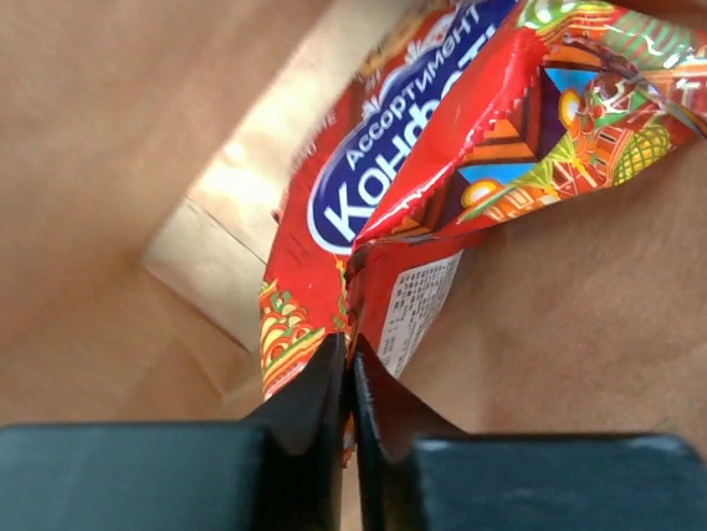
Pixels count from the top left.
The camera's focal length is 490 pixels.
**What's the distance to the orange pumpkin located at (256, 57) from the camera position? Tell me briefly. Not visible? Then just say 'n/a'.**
n/a

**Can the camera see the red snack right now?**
yes

